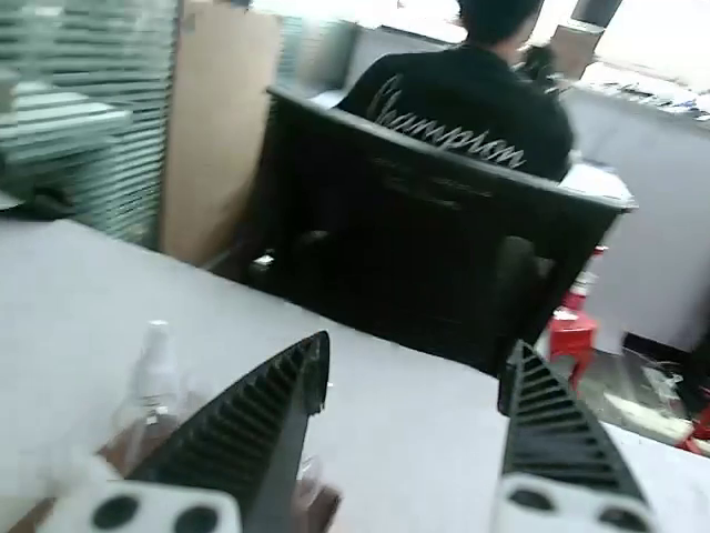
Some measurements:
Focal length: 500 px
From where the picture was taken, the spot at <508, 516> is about 2.8 inches away.
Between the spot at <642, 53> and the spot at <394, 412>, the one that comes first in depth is the spot at <394, 412>.
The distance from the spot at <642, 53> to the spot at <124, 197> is 75.0 inches.
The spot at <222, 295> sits 20.9 inches from the camera.
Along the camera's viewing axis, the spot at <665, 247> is 78.1 inches out.
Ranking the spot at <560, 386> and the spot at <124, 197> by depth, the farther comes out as the spot at <124, 197>.
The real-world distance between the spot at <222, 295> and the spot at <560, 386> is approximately 18.5 inches.
